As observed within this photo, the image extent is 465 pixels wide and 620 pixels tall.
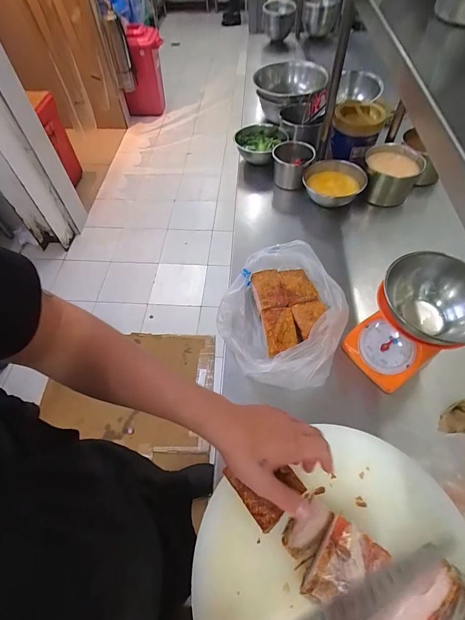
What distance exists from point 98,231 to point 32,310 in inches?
85.44

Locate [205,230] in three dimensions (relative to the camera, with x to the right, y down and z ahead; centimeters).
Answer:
(-18.4, -54.1, 219.5)

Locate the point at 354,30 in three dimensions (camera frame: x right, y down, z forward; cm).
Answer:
(60.4, -138.0, 159.4)

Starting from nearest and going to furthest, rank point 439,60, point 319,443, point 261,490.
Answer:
1. point 261,490
2. point 319,443
3. point 439,60

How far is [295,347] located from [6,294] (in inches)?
16.81

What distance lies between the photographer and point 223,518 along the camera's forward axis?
0.44 m

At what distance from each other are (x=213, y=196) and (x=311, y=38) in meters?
1.07

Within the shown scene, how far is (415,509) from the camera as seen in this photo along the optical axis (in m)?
0.42

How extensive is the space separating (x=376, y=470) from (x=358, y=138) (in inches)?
33.72

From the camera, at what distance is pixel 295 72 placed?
3.734 feet

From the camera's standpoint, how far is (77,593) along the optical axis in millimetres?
242

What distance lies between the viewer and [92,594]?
254mm

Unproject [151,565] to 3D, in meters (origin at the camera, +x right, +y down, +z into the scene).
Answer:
(-0.082, 0.259, 0.327)

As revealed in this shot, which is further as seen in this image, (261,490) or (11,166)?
(11,166)

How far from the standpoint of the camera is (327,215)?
924mm

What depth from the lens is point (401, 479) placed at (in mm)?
445

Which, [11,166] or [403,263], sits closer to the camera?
[403,263]

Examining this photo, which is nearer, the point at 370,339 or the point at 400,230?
the point at 370,339

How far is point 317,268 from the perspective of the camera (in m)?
0.72

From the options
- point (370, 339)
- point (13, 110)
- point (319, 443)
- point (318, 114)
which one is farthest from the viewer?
point (13, 110)

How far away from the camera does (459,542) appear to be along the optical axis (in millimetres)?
391

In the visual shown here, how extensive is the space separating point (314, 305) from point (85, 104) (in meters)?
2.27

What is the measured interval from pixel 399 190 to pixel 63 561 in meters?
1.02
